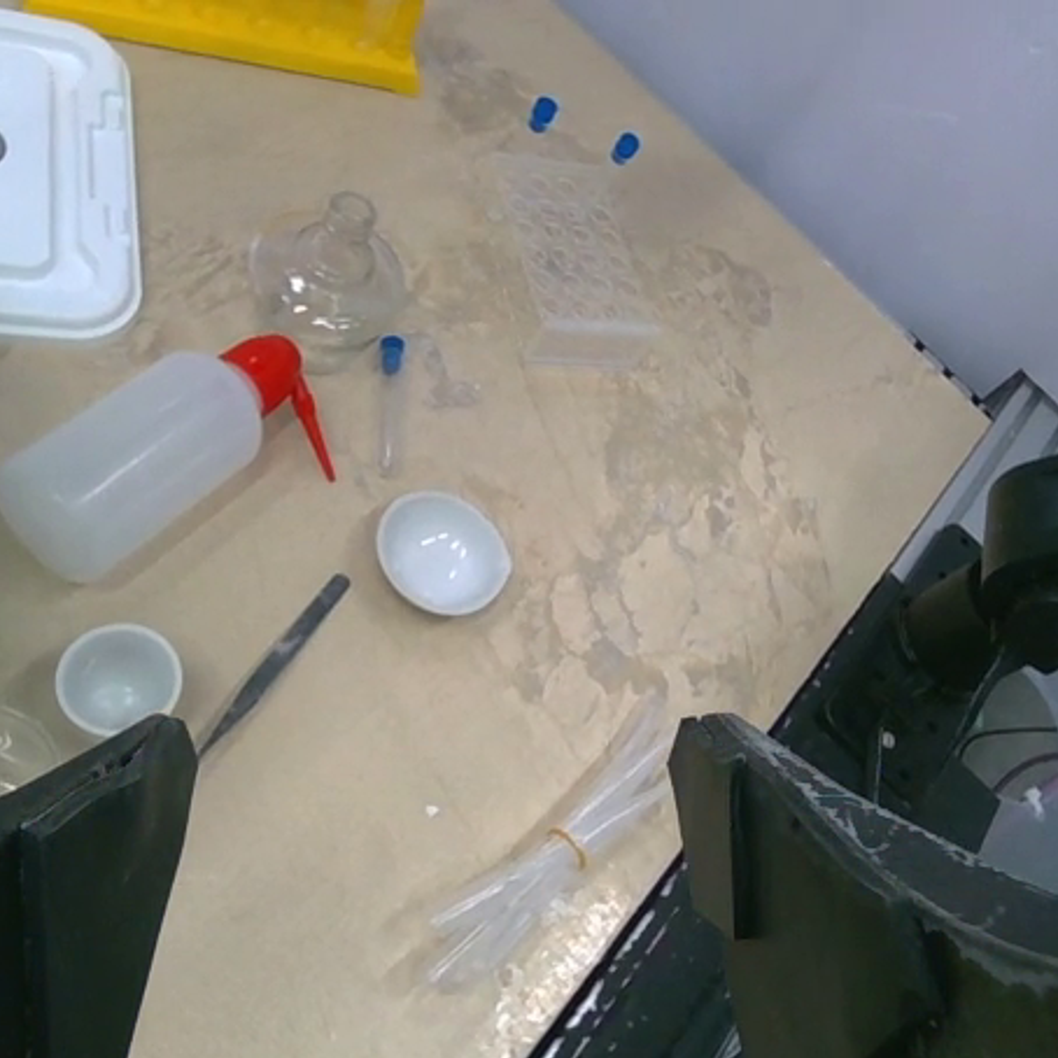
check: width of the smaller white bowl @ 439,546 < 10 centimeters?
yes
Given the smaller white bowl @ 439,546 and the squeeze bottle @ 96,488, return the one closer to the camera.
squeeze bottle
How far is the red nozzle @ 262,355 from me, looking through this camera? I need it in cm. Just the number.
46
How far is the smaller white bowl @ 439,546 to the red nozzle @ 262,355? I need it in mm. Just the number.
120
